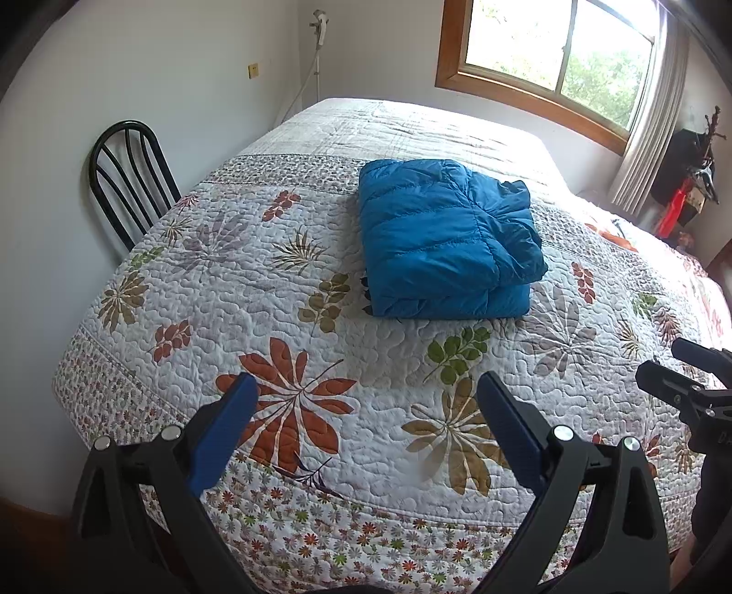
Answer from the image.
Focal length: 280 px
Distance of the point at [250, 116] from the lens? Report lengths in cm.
Depth: 129.8 centimeters.
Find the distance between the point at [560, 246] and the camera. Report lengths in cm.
Roughly 46.6 centimeters from the viewpoint.
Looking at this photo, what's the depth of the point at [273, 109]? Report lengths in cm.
The depth is 146.2 centimeters.
